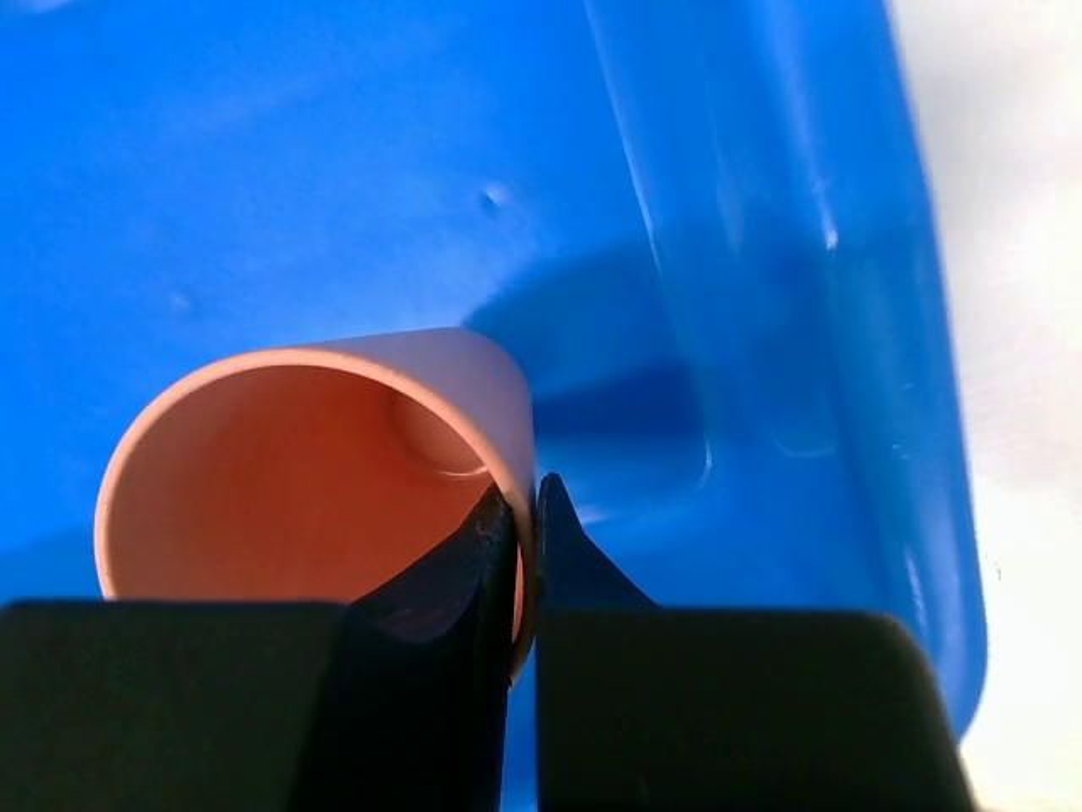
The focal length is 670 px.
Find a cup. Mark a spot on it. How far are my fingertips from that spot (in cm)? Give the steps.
Where the fingertips would meet: pixel (529, 486), depth ~ 14.9 cm
Cup: pixel (291, 472), depth ~ 18.6 cm
Forward = object depth - fingertip depth = 18.6 - 14.9 = 3.7 cm
Right of the fingertips ~ -6.8 cm
Down from the fingertips ~ 0.1 cm
Straight-line distance = sqrt(forward**2 + right**2 + down**2) = sqrt(3.7**2 + (-6.8)**2 + 0.1**2) = 7.7 cm
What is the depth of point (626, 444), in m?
0.29
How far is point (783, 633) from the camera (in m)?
0.03
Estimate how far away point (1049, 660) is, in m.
0.28
